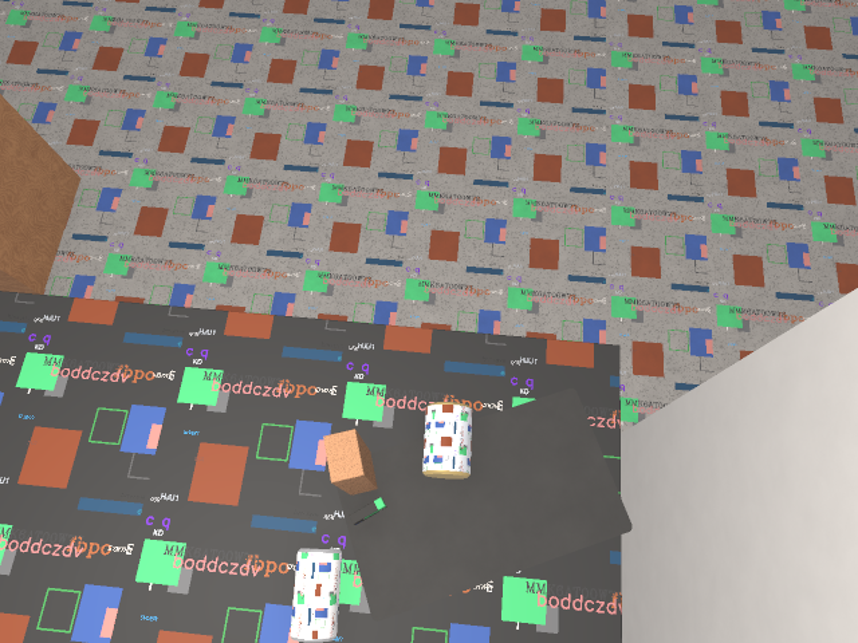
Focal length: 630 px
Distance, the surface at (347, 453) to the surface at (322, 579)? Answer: approx. 21.9 centimeters
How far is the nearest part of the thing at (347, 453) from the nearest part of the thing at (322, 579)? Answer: approx. 8.2 centimeters
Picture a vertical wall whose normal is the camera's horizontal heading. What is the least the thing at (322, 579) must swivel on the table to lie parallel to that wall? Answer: approx. 89°
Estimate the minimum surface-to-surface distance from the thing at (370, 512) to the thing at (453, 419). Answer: approx. 7.4 centimeters
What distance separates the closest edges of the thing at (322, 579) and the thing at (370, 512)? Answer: approx. 4.1 centimeters
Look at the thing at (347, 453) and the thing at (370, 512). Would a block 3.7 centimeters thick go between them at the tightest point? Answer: no
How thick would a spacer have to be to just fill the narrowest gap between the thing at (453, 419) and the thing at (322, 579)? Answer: approx. 16.7 centimeters
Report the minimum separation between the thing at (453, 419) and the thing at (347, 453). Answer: approx. 7.5 centimeters
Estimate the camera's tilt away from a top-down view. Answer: approx. 20°
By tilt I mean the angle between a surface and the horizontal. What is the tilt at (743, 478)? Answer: approx. 90°
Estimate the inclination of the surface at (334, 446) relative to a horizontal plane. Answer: approx. 0°
